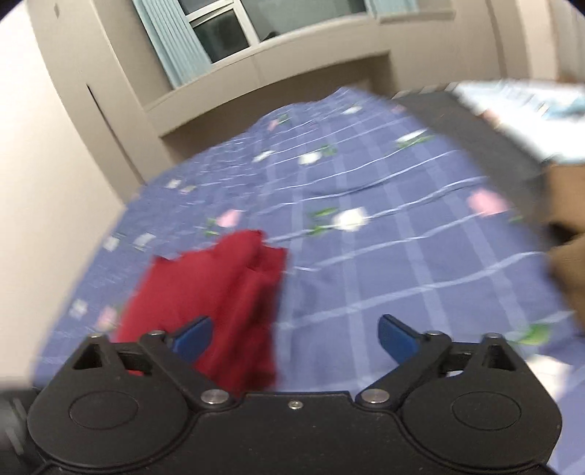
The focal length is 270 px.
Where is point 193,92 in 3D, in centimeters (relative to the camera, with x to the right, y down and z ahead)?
(-55.0, -85.5, 121.0)

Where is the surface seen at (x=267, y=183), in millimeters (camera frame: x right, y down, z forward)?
(-56, -130, 512)

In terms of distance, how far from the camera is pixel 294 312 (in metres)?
0.263

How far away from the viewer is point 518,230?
0.704 feet

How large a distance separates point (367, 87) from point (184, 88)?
3.971 feet

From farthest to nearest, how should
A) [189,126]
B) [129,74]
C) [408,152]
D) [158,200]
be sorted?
[189,126], [129,74], [158,200], [408,152]

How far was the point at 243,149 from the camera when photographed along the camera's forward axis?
784 mm

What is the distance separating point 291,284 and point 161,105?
4.867 feet

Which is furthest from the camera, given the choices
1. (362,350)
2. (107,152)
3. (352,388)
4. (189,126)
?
(189,126)

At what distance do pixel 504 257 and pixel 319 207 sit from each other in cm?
24.9

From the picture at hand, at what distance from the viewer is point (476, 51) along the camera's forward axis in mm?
962

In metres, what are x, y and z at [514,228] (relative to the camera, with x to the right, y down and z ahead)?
(0.225, -0.025, 0.217)

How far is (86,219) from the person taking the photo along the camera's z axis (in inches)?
51.97

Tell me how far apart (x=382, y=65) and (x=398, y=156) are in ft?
4.144

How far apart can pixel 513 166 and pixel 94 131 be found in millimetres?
2011

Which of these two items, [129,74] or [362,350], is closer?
[362,350]

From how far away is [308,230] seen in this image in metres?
0.350

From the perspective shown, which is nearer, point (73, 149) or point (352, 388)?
point (352, 388)

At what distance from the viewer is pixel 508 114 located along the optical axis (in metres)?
0.439

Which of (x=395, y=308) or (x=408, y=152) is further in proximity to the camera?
(x=408, y=152)

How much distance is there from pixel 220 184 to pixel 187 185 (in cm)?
17.2

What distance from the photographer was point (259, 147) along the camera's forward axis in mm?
723

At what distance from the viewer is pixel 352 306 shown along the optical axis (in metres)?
0.242
